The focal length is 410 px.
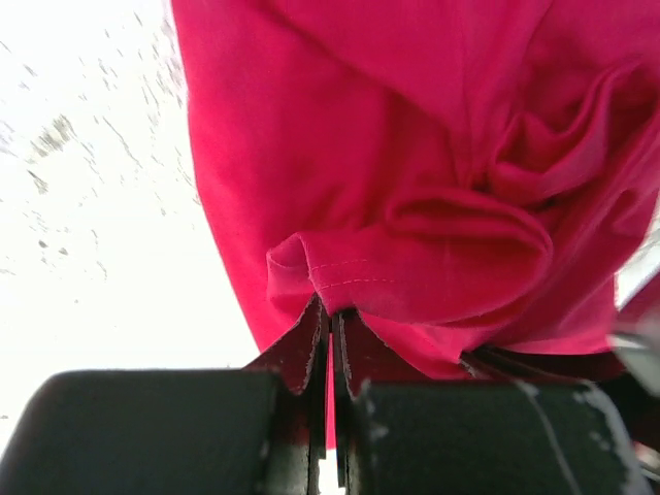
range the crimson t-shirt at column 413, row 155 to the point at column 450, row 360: 11.4 centimeters
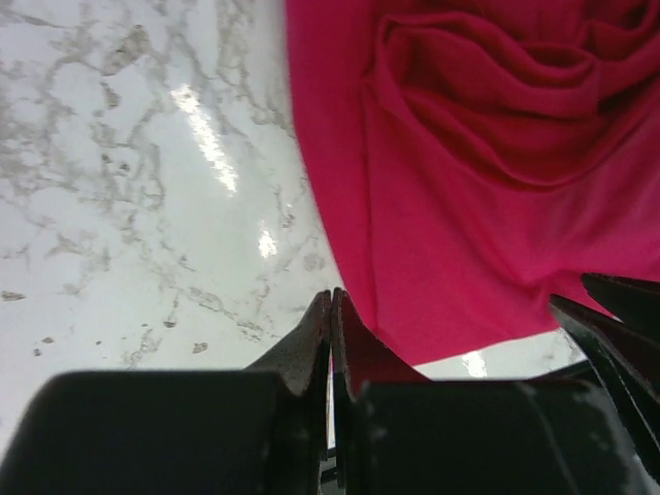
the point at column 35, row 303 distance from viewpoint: 22.3 centimeters
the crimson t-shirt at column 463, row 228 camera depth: 21.4 centimeters
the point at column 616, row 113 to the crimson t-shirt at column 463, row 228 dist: 8.2 centimeters
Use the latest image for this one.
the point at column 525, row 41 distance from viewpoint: 15.9 centimeters
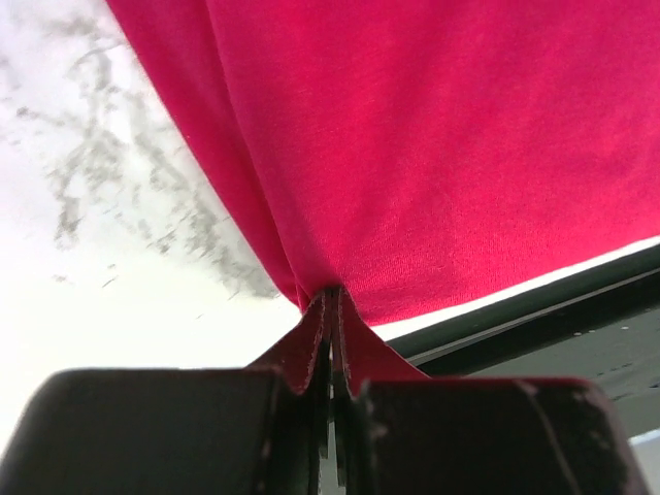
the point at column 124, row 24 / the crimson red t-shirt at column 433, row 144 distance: 8.9 centimeters
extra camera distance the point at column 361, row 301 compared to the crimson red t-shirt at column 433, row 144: 2.4 centimeters
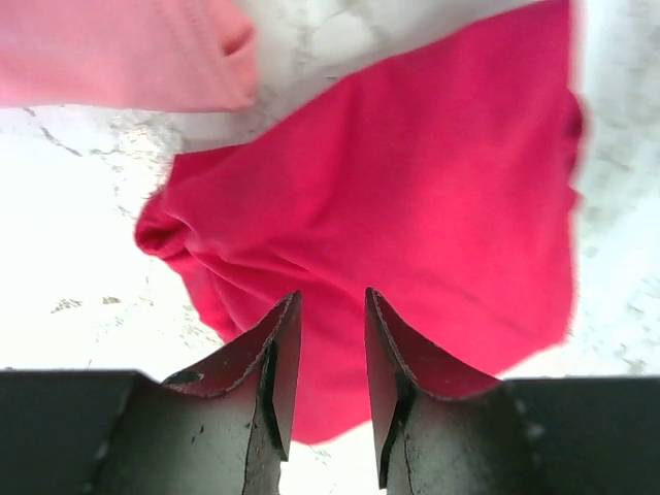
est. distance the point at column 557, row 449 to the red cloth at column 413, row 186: 16.4 centimeters
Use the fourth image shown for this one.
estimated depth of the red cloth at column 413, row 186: 18.7 centimeters
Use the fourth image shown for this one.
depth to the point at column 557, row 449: 3.0 centimeters
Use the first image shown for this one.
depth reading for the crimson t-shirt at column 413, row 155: 16.0 centimeters
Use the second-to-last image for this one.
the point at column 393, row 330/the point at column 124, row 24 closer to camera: the point at column 124, row 24
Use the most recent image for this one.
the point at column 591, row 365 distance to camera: 33.9 centimeters
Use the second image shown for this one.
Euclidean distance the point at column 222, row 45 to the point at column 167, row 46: 2.3 centimeters
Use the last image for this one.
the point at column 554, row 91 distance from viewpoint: 18.3 centimeters
